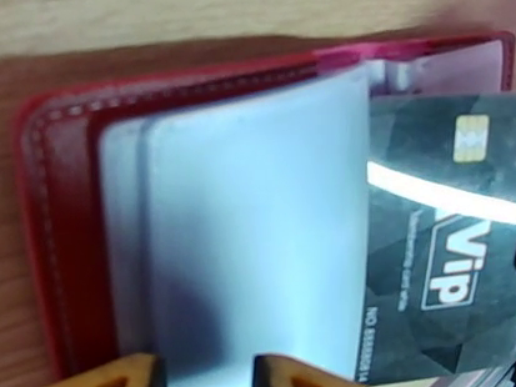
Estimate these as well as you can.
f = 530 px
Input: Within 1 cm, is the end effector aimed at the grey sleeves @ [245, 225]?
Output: No
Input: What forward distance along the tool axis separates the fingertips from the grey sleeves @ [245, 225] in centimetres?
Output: 1.6 cm
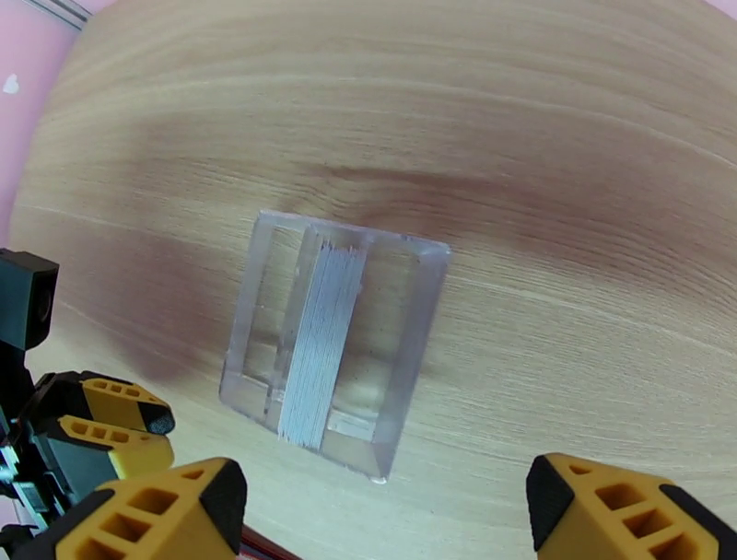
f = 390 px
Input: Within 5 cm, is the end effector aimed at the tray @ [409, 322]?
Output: Yes
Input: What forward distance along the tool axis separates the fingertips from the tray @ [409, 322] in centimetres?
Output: 12.4 cm
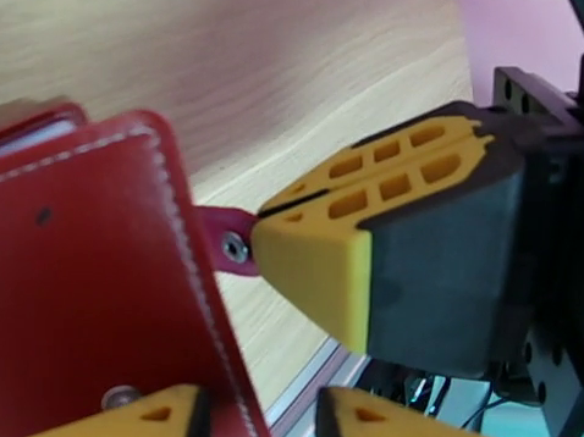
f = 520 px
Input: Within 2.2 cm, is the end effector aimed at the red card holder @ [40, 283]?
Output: No
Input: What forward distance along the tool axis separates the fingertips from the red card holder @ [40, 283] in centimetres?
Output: 0.5 cm
